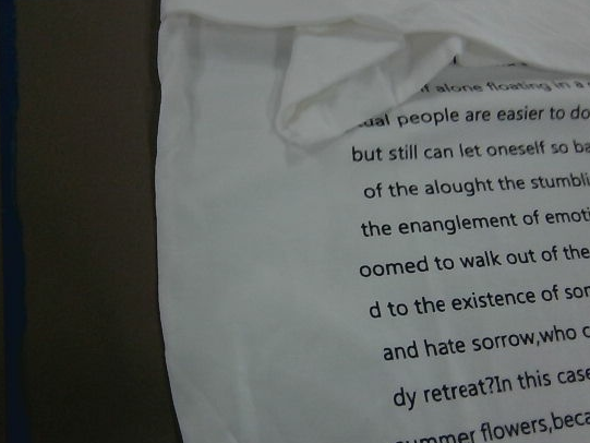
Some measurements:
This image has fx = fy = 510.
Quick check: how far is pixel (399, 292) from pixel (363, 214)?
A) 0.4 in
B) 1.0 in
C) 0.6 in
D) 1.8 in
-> D
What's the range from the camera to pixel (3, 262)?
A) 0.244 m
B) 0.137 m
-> A
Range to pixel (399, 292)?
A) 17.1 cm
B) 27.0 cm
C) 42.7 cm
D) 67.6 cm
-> B
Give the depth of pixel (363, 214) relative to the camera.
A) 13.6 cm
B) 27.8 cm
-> B
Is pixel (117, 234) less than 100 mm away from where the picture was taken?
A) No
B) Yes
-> A
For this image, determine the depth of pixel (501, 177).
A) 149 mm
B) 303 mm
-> B
